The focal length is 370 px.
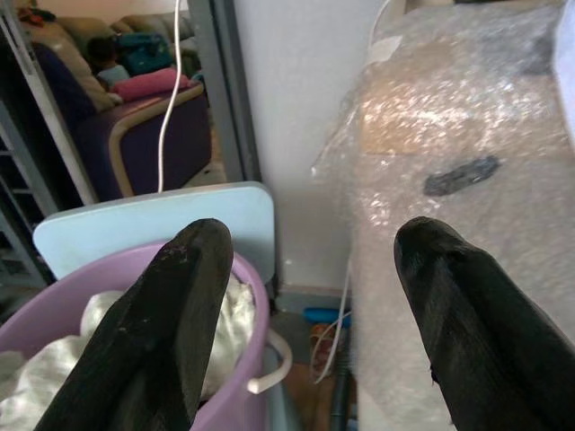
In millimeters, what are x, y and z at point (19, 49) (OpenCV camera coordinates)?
(-769, -472, 1045)

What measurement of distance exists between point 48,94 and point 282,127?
78.5 centimetres

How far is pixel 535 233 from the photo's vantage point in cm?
26.8

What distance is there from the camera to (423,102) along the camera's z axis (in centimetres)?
27.1

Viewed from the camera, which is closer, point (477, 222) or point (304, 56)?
point (477, 222)

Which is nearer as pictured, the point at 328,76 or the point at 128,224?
the point at 128,224

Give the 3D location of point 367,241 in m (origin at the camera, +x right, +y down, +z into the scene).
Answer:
(0.072, 0.024, 0.333)

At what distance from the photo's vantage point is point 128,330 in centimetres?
6.1

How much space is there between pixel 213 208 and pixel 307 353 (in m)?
0.62

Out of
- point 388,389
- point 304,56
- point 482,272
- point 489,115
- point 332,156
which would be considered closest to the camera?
point 482,272

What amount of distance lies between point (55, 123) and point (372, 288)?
1218 mm

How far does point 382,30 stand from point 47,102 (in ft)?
3.82

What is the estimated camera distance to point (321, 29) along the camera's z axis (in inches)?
29.90

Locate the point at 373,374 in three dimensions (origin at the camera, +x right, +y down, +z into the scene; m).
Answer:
(0.091, 0.173, 0.393)

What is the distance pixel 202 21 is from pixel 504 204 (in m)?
0.71

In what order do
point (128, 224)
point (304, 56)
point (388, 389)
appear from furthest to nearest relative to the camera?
point (304, 56) → point (128, 224) → point (388, 389)

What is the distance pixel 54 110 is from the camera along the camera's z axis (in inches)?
45.51

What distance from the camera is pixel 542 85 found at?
244 mm

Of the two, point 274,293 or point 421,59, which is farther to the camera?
point 274,293

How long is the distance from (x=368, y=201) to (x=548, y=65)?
0.16m

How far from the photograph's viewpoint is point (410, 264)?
9.4cm

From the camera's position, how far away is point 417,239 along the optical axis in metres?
0.09

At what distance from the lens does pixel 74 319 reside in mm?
507
